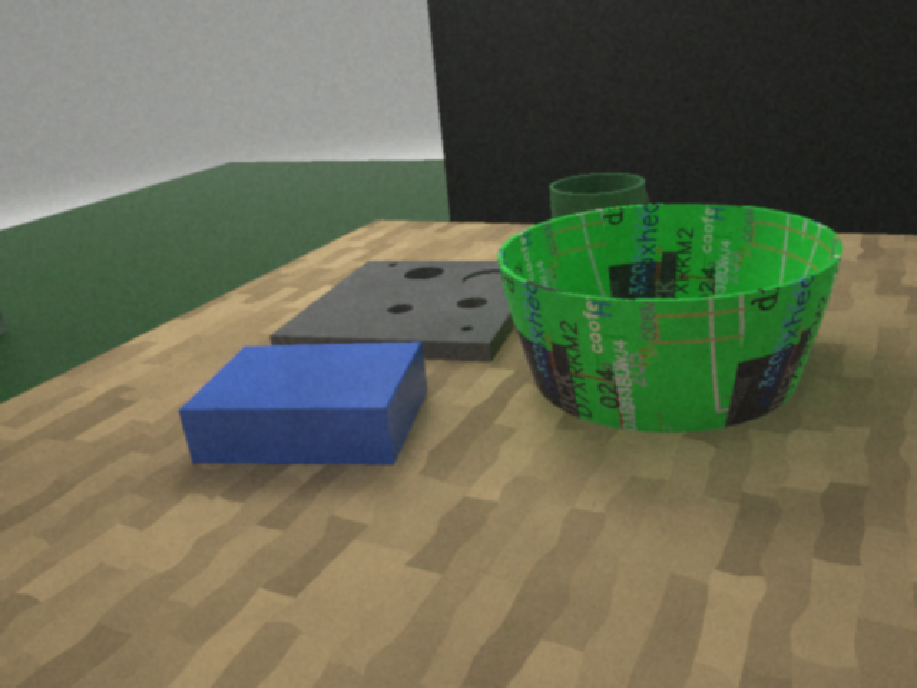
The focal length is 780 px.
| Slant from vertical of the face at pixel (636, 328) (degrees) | 10 |
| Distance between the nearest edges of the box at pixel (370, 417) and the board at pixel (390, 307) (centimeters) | 5.2 |
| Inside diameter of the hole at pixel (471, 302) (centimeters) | 2.7 |
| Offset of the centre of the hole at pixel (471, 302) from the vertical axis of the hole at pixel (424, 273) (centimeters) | 10.5 |
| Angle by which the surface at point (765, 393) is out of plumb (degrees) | 15 |
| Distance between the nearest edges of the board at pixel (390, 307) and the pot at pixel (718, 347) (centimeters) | 3.0 |
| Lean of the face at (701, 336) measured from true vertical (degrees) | 10 |
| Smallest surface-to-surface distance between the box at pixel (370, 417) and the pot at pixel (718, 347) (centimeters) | 6.4 |
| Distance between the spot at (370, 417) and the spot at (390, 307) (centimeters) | 23.1 |
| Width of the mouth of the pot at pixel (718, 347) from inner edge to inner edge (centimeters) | 20.6 |
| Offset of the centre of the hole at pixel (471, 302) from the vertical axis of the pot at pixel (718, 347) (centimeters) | 18.0 |
